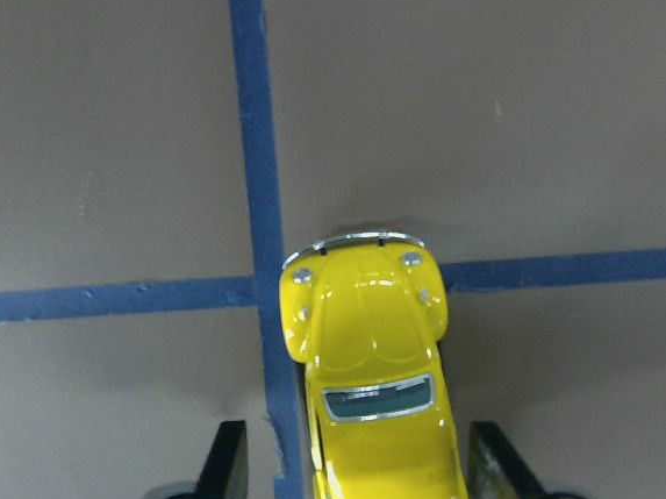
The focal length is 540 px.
The yellow beetle car at (367, 357) — how much sideways and how much up or down to line up? (in millimetres)
=> Right 1 mm, up 33 mm.
